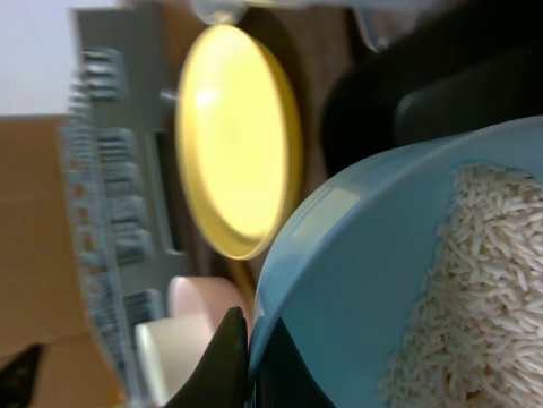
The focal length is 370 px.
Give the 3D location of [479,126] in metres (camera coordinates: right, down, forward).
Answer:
(0.083, -0.031, 0.151)

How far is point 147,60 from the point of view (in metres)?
0.431

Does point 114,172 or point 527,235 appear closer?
point 527,235

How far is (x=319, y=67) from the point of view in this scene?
0.722 ft

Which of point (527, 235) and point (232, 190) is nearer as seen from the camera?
point (527, 235)

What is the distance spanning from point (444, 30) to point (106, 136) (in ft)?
1.204

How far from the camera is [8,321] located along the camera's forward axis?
0.876 metres

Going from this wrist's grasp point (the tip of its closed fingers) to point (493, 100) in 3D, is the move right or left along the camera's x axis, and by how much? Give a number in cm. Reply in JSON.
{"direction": "right", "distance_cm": 9.1}

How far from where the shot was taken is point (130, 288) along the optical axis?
406mm

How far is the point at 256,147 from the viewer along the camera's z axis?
0.288 meters

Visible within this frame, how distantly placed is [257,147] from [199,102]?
0.330 feet

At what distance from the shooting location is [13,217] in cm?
90.8

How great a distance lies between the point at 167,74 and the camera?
1.446 feet

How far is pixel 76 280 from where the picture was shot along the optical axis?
96.6 cm

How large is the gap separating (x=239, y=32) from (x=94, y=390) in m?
1.047

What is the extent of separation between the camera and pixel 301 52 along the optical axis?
23.1cm

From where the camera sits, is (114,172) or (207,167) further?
(114,172)

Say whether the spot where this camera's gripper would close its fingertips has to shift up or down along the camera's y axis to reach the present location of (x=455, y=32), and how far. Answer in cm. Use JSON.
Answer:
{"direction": "up", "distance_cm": 9.6}

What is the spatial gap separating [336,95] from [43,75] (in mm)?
857

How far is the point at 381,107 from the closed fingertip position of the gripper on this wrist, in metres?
0.127

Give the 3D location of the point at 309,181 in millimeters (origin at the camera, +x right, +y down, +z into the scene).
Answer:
(24, -14, 243)

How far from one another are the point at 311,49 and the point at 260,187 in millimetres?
110

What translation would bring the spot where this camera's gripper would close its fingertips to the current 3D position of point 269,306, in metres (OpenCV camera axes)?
(0.006, -0.012, -0.013)

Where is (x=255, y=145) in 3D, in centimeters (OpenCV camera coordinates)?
(-1.3, -4.6, 28.9)

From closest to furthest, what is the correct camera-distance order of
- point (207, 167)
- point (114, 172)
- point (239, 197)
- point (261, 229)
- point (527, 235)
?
point (527, 235), point (261, 229), point (239, 197), point (207, 167), point (114, 172)

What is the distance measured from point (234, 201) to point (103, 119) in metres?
0.196

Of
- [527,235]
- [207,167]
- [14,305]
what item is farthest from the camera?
[14,305]
